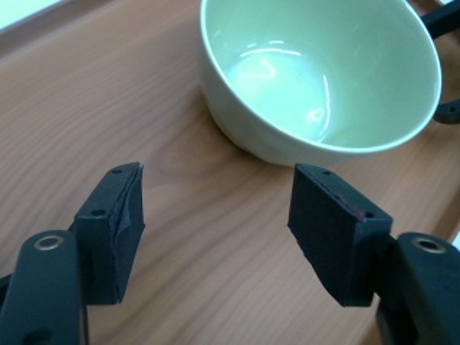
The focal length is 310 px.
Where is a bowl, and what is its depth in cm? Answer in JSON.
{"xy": [321, 68], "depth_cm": 20.6}
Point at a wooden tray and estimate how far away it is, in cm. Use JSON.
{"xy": [66, 99], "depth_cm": 18.0}
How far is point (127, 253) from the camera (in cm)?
8.3
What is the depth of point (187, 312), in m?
0.154
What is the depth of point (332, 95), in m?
0.204
